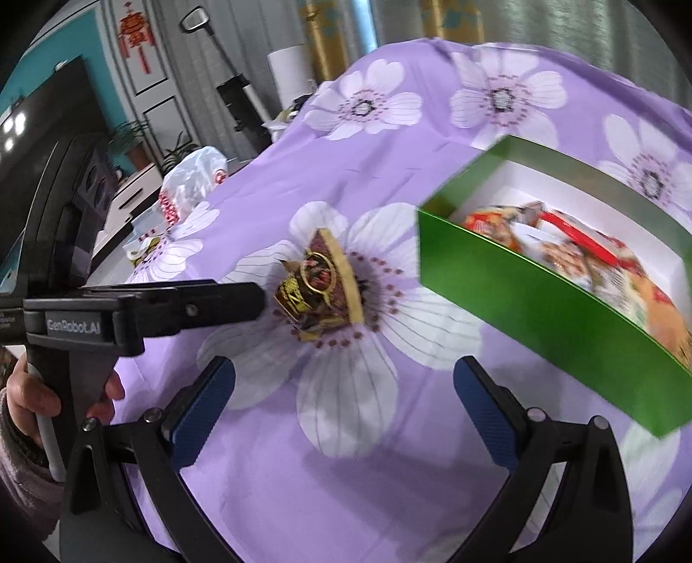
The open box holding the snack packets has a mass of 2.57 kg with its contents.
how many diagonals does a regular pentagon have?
A regular pentagon has five diagonals.
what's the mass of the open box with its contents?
It has a mass of 2.57 kg.
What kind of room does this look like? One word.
Home
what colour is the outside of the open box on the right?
The outside of the box is green.
Of the spot at <491, 169> and the white plastic bag seen at <190, 186>, which has the smaller depth?
spot at <491, 169>
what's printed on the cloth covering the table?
large white flowers
